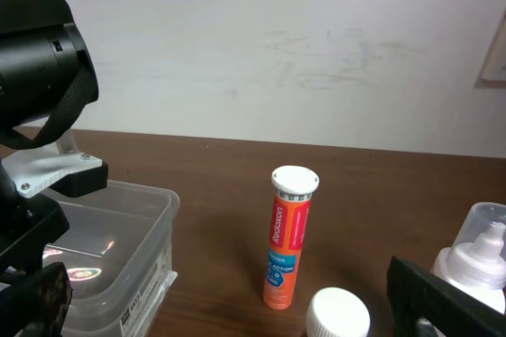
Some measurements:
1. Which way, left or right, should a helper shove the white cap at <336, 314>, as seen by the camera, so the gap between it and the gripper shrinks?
Left
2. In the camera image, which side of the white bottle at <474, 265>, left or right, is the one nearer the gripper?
Left
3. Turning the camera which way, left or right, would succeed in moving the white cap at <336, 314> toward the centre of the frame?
Right
